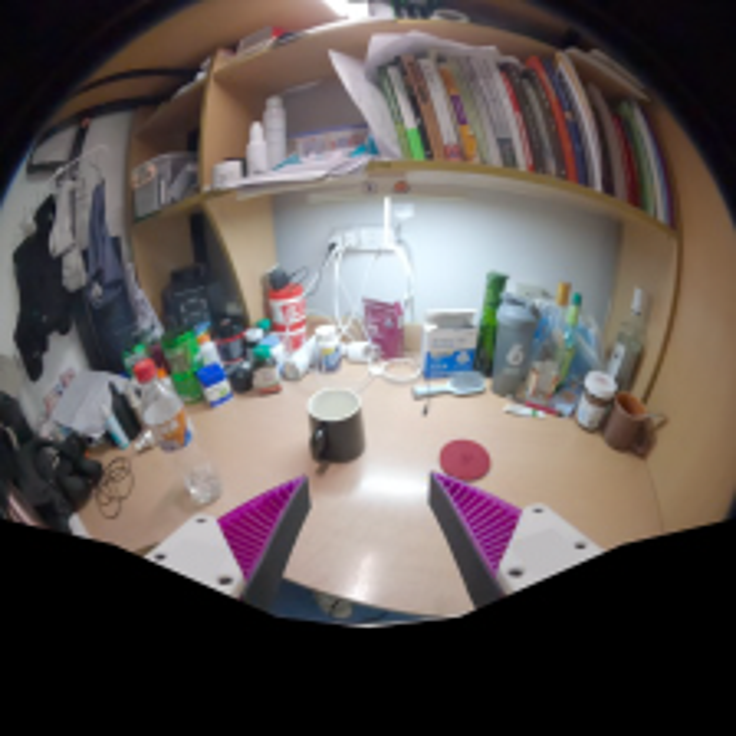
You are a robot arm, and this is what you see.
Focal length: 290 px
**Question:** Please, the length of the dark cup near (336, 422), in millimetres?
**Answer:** about 122 mm

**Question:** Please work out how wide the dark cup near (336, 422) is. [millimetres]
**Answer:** about 85 mm

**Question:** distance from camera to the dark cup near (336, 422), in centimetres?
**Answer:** about 43.4 cm

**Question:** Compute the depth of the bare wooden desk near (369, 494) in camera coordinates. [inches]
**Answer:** about 16.7 in

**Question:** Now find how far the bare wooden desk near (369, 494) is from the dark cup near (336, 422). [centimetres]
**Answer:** about 12.8 cm

